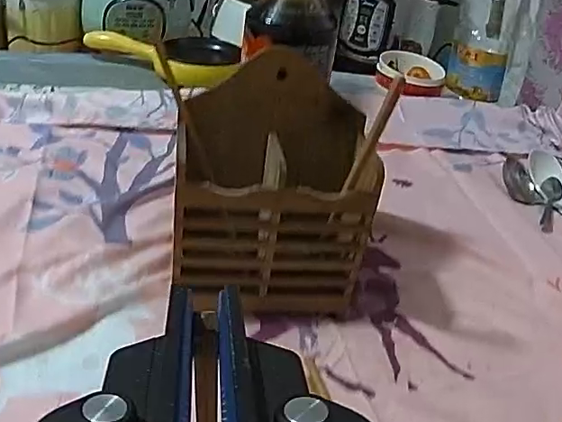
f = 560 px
width across the wooden slatted utensil holder seen at [270, 225] (metres):
0.145
dist the yellow pan seen at [200, 63] to the wooden slatted utensil holder seen at [270, 225] (metres):
0.510
the wooden slatted utensil holder seen at [270, 225] or the yellow pan seen at [200, 63] farther away:
yellow pan
